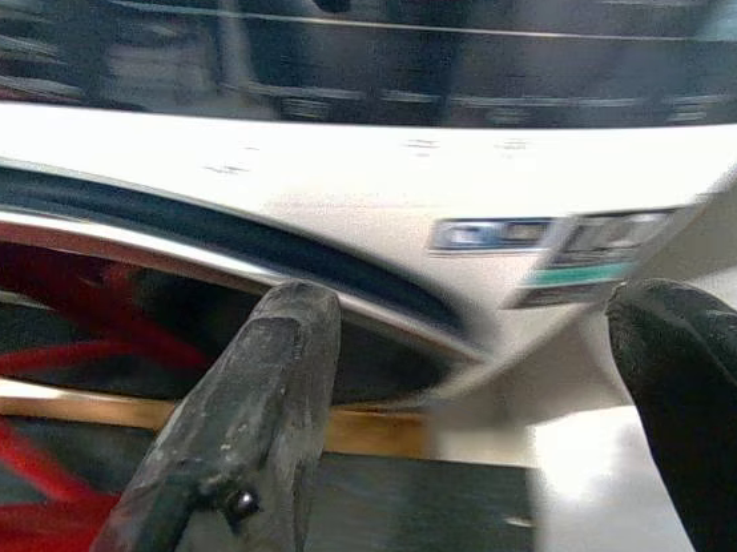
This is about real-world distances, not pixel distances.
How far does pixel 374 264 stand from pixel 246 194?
0.055 metres

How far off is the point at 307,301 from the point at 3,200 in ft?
0.554

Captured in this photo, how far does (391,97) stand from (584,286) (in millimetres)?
158

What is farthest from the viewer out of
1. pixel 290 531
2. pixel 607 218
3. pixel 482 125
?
pixel 607 218

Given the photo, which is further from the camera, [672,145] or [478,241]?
[478,241]

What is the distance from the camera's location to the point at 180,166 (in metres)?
0.190

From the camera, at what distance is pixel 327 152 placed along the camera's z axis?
18.6cm

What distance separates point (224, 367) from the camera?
68 mm

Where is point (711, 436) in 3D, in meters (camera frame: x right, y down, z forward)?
(0.044, 0.021, 0.068)

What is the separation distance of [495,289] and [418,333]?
2.39 inches

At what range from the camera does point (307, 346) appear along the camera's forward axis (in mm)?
71

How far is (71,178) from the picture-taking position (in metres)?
0.195

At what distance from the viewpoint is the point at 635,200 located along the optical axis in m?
0.212

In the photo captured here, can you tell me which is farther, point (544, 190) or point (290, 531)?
point (544, 190)

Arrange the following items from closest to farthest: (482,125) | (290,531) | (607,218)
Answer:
1. (290,531)
2. (482,125)
3. (607,218)

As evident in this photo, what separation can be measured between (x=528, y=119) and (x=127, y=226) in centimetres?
14.8

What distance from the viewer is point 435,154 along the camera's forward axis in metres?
0.185

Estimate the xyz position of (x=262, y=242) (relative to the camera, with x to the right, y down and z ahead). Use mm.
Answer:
(-36, -11, 186)

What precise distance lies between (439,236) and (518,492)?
606mm

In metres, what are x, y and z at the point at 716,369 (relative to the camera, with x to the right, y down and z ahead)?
(0.045, 0.012, 0.067)

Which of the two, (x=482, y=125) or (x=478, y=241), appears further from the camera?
(x=478, y=241)

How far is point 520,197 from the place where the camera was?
206mm

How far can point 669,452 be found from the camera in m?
0.077
